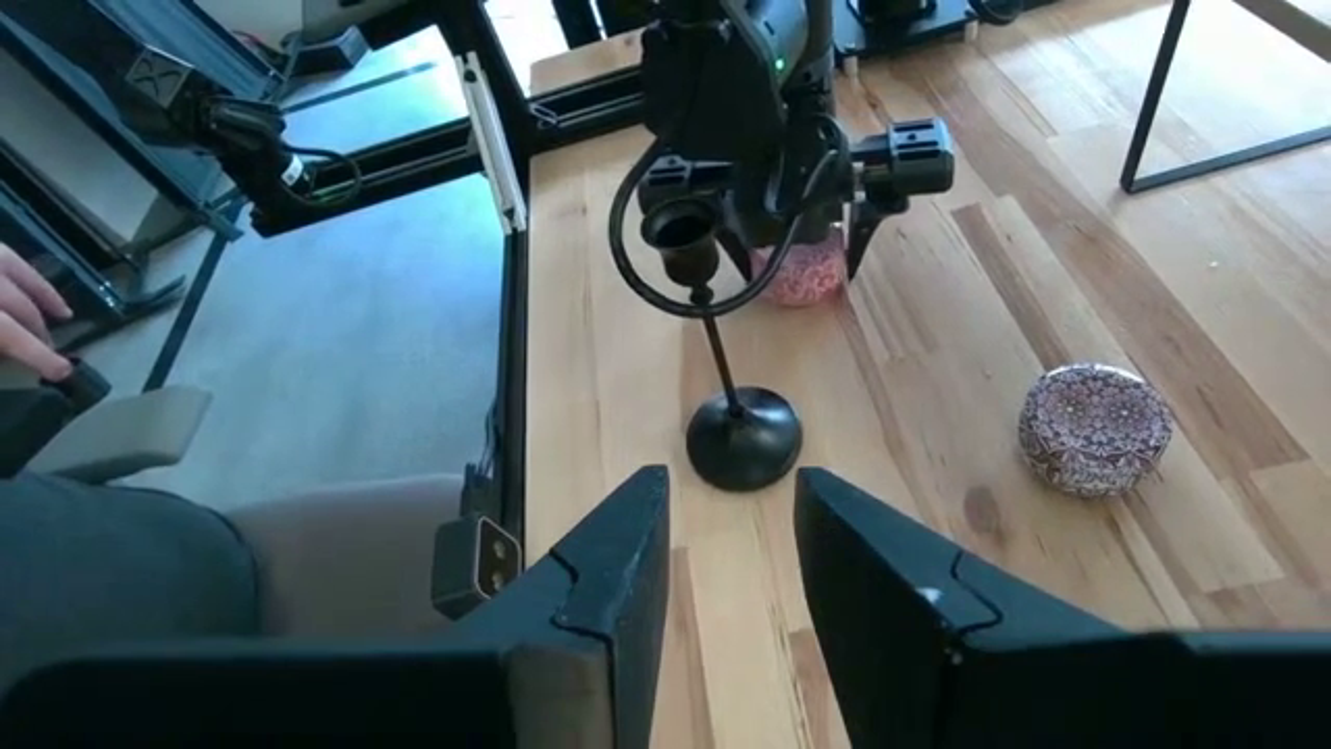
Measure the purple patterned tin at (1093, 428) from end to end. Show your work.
Real size ≈ 6.5 cm
Opposite edges: (1073, 491), (1114, 369)
Size in the image = sqrt((1114 - 1073)^2 + (491 - 369)^2) = 129 px
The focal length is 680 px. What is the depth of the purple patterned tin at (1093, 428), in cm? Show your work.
Distance from the camera = focal length * real size / size in the image = 680 * 6.5 / 129 = 34.3 cm
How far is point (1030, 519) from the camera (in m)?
0.337
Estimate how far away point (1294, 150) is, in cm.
43.3
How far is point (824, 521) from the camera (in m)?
0.089
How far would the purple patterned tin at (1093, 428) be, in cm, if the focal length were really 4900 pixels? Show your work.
Distance from the camera = focal length * real size / size in the image = 4900 * 6.5 / 129 = 246.9 cm
